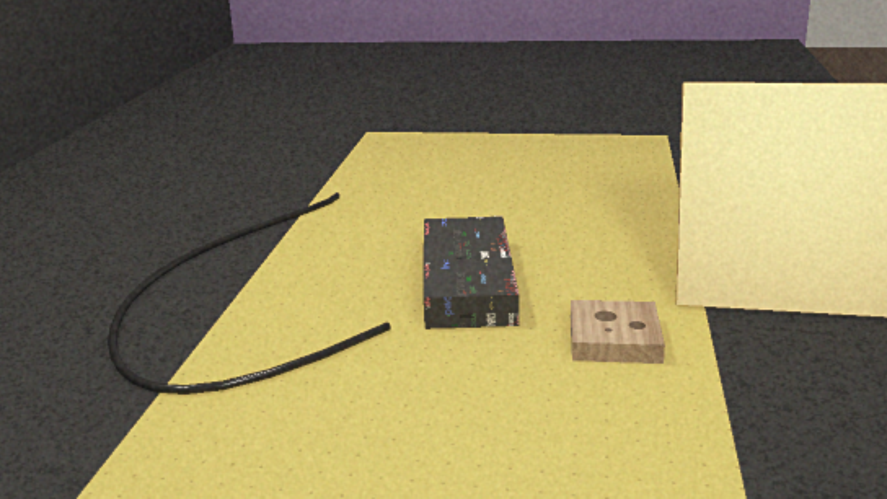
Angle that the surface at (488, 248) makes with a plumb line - 90°
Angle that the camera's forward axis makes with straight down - 65°
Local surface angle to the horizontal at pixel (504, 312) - 90°
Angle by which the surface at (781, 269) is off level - 64°
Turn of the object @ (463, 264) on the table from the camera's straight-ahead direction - 0°
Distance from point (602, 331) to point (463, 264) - 0.13 metres
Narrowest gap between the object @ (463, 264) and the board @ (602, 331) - 0.04 metres
